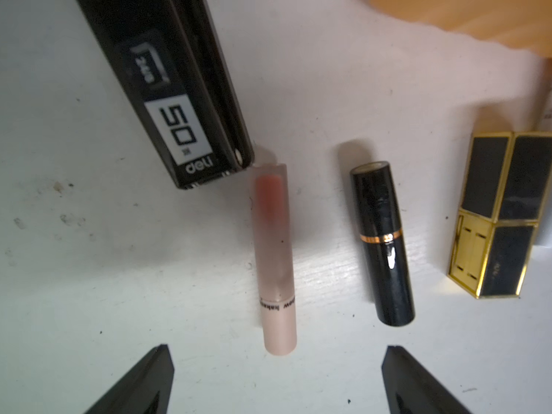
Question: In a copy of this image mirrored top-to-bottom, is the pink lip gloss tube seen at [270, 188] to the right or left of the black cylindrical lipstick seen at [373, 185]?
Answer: left

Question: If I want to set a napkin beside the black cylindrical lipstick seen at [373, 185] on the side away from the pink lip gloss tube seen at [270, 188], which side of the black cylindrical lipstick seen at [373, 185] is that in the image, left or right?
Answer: right

